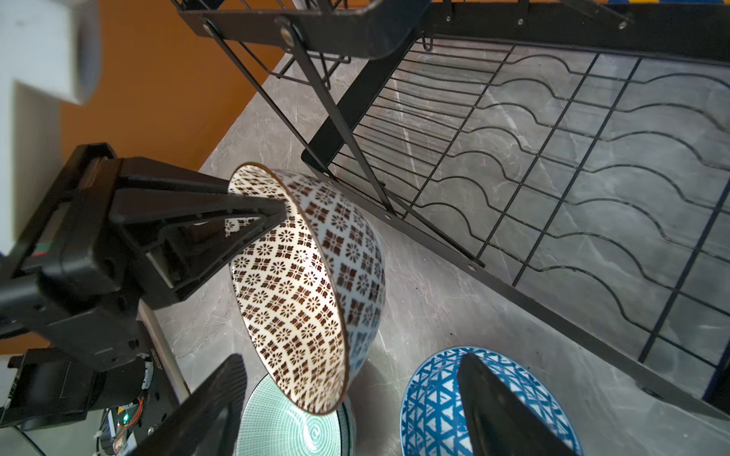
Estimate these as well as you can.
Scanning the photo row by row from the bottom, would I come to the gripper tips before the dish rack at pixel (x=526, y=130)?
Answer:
Yes.
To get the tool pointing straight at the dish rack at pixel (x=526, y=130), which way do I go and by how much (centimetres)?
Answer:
The move is 20.0 centimetres to the right and 4.1 centimetres up.
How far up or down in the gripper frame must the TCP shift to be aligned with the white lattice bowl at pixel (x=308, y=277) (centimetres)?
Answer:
The TCP, moving up or down in the gripper's own frame to center on the white lattice bowl at pixel (x=308, y=277), needs to go 2.3 centimetres down.
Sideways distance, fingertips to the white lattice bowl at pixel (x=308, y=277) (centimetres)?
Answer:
It's 3.1 centimetres to the left.
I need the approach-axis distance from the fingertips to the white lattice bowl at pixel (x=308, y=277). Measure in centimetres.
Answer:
The white lattice bowl at pixel (x=308, y=277) is 7.7 centimetres ahead.
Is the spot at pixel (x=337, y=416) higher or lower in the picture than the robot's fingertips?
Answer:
In the picture, the spot at pixel (x=337, y=416) appears lower than the robot's fingertips.
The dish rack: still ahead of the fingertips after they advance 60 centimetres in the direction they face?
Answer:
no
